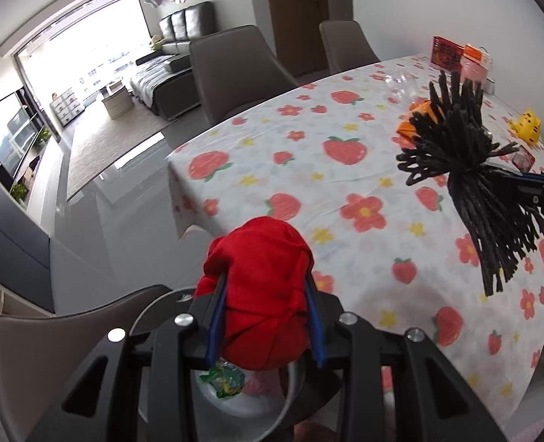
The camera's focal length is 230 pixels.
Who's farther from the camera here, pixel (417, 268) or pixel (374, 191)? Answer: pixel (374, 191)
Looking at this photo, what's the depth of the red cloth wad at (261, 294)? Use mm. Answer: 96 millimeters
From this vantage point, how far off is pixel (123, 321)? Use mm. Answer: 391 millimeters
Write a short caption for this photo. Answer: Gripper holding red cloth beside a dining table
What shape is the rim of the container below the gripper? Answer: round
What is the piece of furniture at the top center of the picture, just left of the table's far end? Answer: a chair
From the camera, how far is pixel (129, 143)? Use mm. Answer: 1944 millimeters
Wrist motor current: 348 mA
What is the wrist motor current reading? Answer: 348 mA
